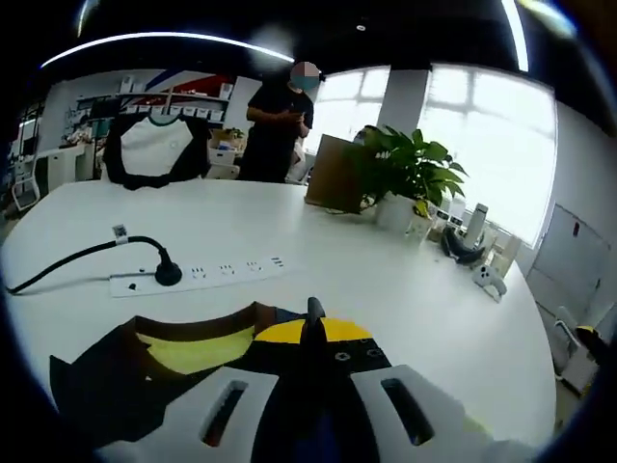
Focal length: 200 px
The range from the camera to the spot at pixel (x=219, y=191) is 59.0 centimeters.
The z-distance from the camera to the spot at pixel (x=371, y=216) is 78.1 centimeters.
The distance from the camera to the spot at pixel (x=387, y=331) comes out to 22.2 centimeters.
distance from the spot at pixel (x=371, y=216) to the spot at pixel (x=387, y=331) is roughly 60.2 centimeters
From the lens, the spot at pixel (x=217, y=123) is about 367.9 centimeters away.
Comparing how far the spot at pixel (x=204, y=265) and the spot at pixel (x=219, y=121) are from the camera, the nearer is the spot at pixel (x=204, y=265).
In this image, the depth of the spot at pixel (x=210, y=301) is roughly 19.7 centimeters.
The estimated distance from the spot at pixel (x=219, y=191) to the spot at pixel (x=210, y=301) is 48.1 centimeters.
